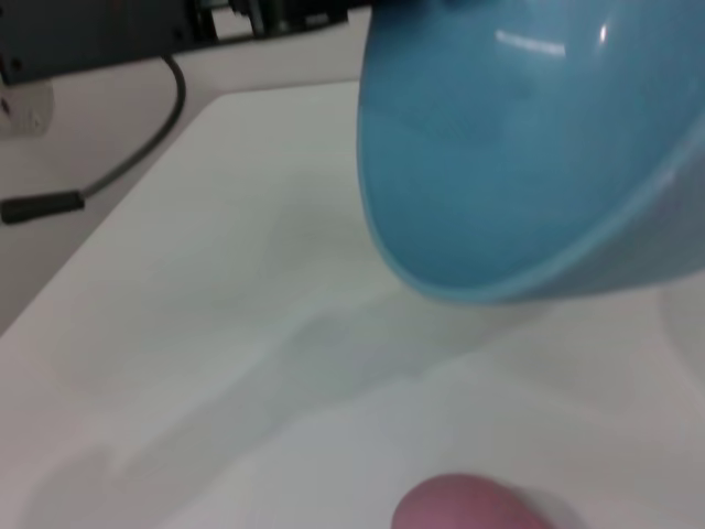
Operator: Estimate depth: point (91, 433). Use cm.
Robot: 45.9
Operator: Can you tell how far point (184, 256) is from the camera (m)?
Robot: 0.558
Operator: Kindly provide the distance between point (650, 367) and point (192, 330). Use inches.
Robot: 12.3
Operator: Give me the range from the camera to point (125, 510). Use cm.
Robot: 38.7
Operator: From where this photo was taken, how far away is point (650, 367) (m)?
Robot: 0.266
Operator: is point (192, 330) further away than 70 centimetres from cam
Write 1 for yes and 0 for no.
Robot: 0
